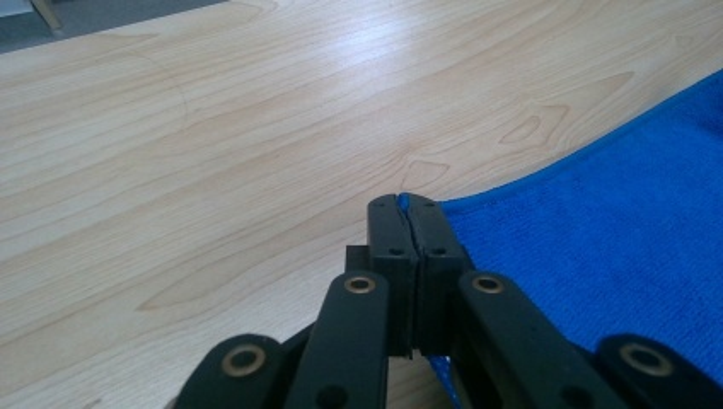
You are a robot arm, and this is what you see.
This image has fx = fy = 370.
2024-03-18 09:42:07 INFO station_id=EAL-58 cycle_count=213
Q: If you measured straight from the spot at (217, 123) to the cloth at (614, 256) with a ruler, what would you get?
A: 21.0 cm.
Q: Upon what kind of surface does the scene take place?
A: The scene takes place on a light surface with a wood-grain pattern.
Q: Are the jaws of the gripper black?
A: Yes, they are black.
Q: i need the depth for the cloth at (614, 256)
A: 17.5 cm.
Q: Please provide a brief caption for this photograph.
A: Robotic gripper at a blue cloth's edge
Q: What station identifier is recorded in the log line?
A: The recorded station identifier is EAL-58.
